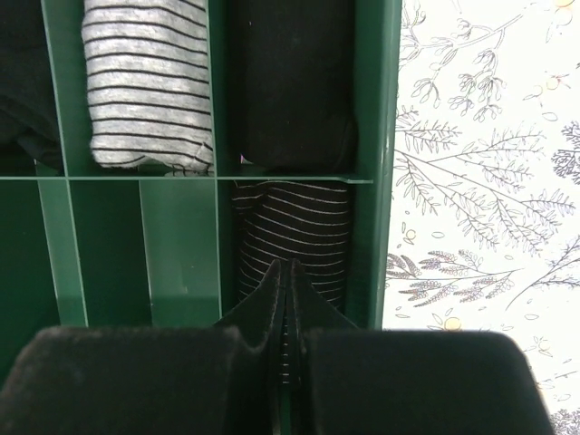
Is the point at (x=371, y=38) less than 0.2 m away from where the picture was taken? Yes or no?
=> Yes.
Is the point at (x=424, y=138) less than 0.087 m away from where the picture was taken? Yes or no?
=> No.
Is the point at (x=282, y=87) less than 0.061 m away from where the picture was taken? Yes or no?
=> No.
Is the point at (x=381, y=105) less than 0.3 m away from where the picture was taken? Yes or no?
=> Yes.
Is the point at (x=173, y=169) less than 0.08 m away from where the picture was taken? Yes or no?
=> No.
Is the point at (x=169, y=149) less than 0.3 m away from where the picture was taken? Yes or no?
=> Yes.
